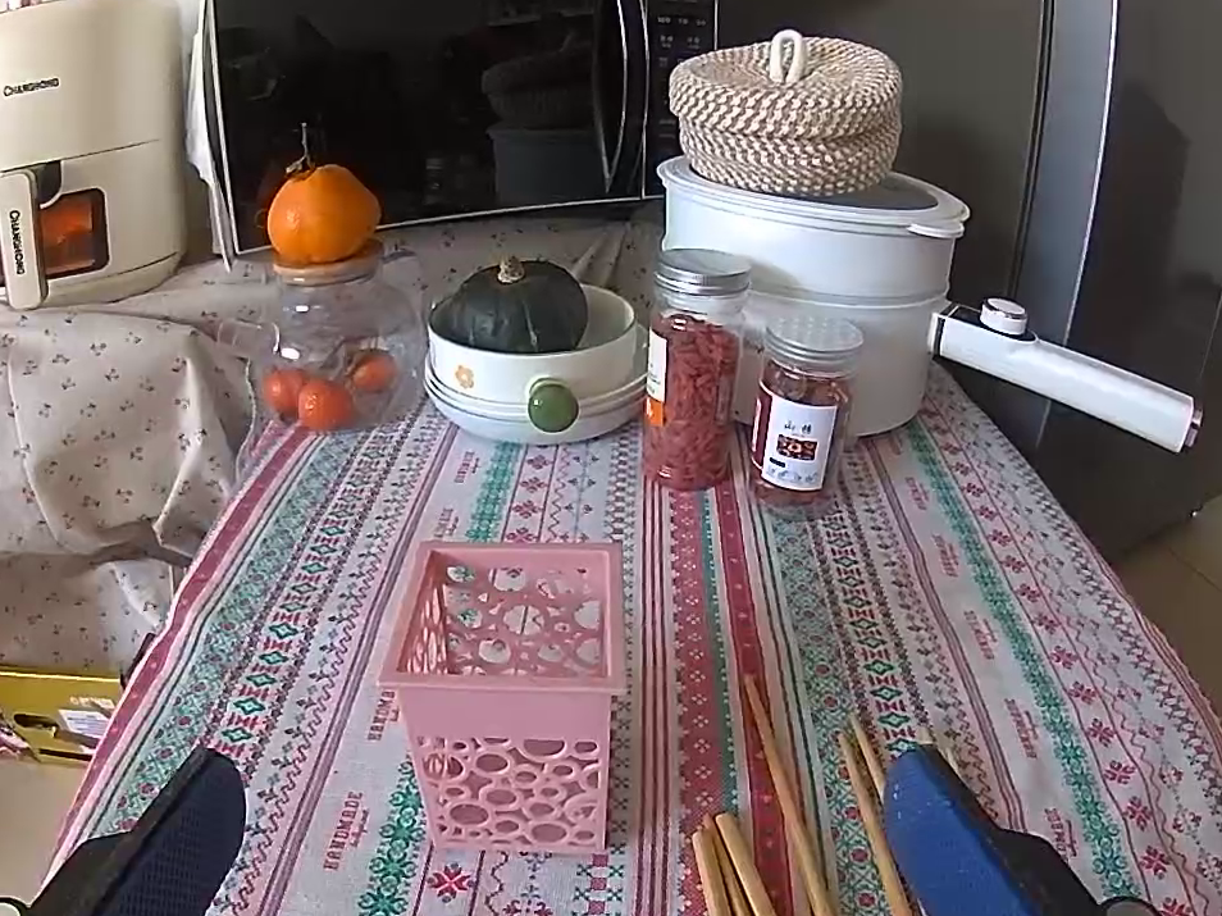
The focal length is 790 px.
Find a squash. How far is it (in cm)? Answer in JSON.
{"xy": [515, 305], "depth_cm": 52.9}
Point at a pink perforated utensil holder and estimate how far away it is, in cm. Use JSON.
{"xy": [507, 641], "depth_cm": 31.3}
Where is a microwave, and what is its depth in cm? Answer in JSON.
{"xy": [479, 74], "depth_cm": 58.3}
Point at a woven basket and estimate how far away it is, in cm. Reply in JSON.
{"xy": [793, 114], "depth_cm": 41.8}
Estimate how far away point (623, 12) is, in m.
0.58
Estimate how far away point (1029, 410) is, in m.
0.64
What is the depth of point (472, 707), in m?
0.25
